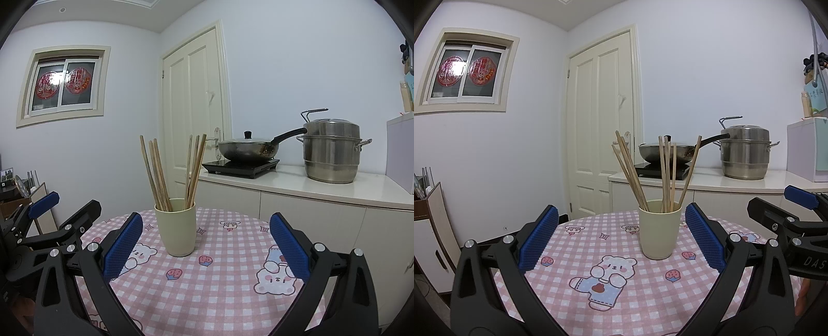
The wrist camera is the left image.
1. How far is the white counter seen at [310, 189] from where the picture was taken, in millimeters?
~432 millimeters
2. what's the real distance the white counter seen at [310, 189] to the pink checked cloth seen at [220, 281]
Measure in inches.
~15.8 inches
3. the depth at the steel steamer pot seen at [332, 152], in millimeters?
~447 millimeters
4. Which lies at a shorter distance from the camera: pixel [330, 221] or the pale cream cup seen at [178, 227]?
the pale cream cup seen at [178, 227]
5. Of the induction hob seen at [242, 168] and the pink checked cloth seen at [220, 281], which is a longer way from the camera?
the induction hob
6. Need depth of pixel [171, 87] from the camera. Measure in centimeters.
~154.1 centimeters
